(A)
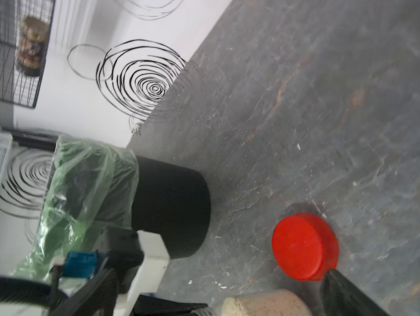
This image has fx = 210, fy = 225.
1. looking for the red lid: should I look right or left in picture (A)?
right
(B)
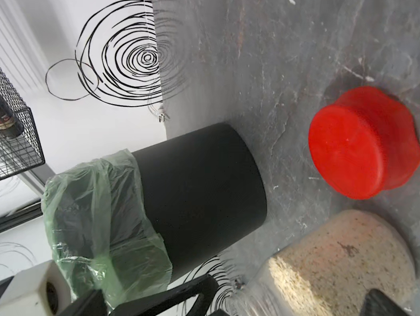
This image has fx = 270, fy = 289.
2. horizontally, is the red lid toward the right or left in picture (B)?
right
